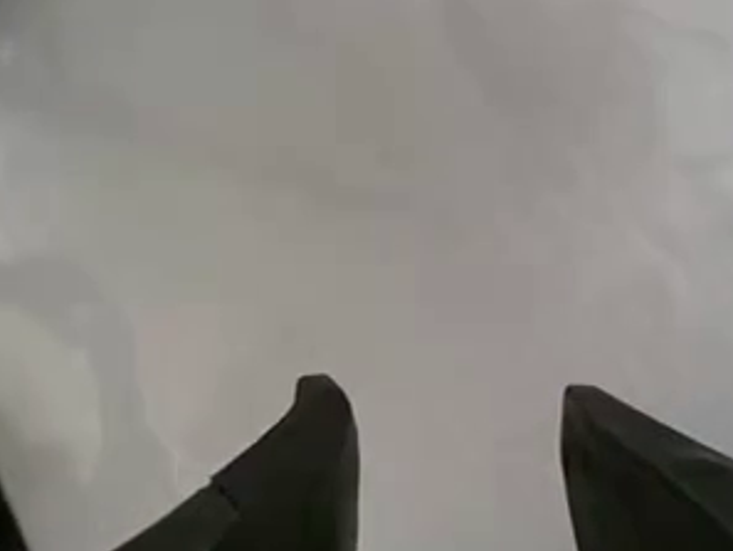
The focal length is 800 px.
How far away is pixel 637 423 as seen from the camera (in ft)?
0.296

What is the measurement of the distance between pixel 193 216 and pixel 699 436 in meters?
0.214

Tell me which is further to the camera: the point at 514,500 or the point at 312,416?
the point at 514,500

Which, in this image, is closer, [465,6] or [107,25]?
[465,6]

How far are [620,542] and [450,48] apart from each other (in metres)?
0.220

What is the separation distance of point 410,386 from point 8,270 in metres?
0.241

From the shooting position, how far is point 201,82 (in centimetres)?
34.1

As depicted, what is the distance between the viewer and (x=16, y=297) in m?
0.398

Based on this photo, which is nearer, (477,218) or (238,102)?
(477,218)

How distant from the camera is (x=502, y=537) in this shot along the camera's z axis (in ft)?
0.805

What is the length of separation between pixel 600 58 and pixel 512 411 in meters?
0.113

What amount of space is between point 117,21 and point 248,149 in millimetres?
112

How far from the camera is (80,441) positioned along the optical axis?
1.182ft

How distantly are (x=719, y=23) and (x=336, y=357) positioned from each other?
16.3 centimetres

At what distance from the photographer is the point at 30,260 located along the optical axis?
15.55 inches

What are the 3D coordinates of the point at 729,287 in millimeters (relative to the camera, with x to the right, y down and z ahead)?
(100, 3, 216)

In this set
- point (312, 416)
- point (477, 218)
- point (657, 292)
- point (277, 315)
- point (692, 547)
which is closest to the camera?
point (692, 547)

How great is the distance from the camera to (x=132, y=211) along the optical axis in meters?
0.357

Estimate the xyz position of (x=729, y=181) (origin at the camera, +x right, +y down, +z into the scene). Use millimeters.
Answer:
(101, -26, 219)

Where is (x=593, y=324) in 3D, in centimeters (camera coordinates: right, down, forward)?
(6.8, 1.5, 23.6)

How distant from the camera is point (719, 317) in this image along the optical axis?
0.217 m

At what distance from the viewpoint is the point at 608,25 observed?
244 mm

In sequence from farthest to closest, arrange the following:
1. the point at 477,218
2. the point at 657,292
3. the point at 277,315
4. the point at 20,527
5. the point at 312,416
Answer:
the point at 20,527 → the point at 277,315 → the point at 477,218 → the point at 657,292 → the point at 312,416
